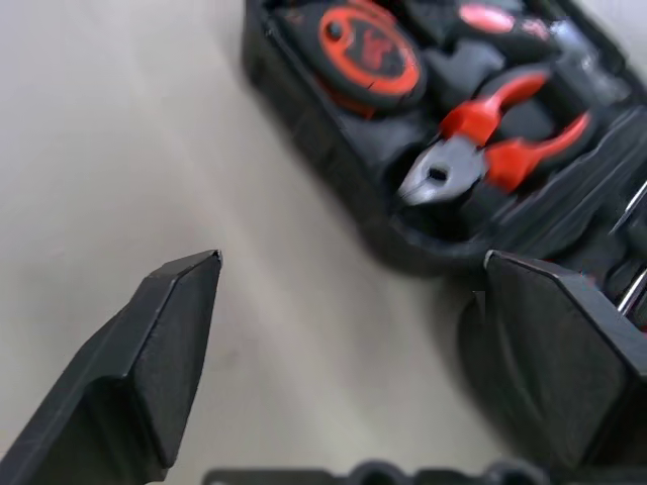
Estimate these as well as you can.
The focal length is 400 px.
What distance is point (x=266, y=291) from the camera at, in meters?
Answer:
I'd estimate 0.131 m.
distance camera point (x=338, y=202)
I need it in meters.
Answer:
The camera is 0.158 m from point (x=338, y=202).
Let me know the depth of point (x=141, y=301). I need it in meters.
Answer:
Roughly 0.070 m from the viewpoint.
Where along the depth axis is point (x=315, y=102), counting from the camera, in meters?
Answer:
Maybe 0.147 m.
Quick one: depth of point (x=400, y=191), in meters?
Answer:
Estimated at 0.142 m.
